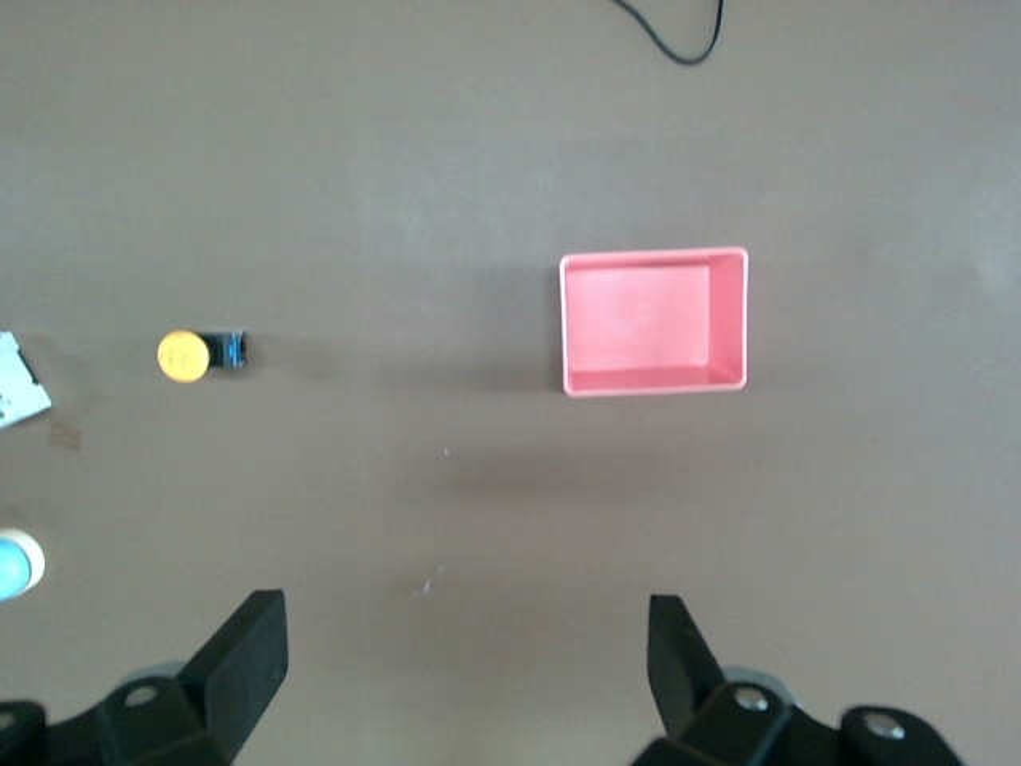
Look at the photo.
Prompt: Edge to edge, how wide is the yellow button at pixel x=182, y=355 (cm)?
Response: around 4 centimetres

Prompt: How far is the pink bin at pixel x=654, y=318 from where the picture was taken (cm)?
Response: around 55 centimetres

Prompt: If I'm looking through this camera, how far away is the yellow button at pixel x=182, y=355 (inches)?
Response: around 18 inches

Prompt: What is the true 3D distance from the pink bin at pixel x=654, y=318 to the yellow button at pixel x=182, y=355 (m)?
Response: around 0.39 metres

